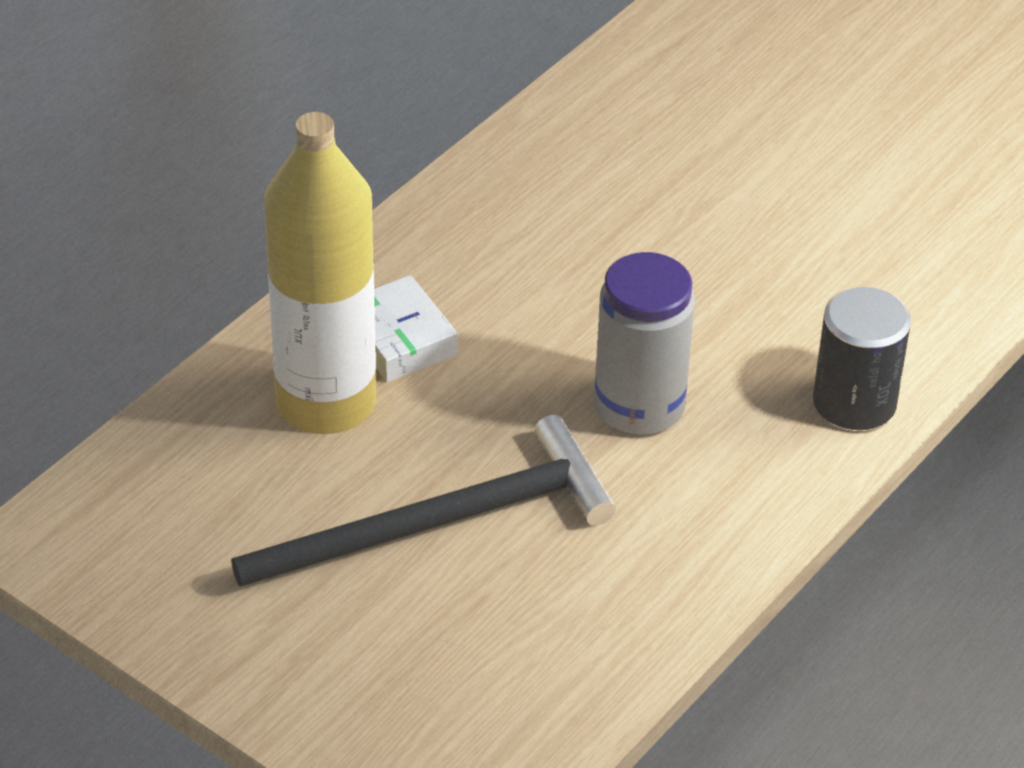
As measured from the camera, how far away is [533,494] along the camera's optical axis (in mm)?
2357

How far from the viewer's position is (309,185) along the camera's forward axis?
7.358 feet

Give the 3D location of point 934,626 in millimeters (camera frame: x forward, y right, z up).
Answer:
(3256, 491, -282)

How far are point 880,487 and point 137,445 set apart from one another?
2.090 ft

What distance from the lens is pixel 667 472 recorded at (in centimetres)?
239.5

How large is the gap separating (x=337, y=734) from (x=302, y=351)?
34.4 centimetres

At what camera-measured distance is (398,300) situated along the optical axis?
2499 mm

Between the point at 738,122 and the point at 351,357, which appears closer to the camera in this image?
the point at 351,357

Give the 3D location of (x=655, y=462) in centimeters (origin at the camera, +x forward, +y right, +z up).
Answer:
(240.3, 12.3, -6.7)

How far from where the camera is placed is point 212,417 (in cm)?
243.1

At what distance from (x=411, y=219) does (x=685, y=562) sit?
19.03 inches

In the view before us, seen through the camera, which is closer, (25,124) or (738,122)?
(738,122)

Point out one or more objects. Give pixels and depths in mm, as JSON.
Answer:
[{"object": "jar", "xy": [644, 343], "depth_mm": 2340}, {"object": "hammer", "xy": [444, 509], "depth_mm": 2330}]

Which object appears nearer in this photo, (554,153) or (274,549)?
(274,549)

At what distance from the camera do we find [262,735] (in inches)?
86.17

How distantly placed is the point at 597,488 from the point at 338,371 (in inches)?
9.46

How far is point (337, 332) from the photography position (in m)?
2.336

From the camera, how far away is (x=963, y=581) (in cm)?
330.5
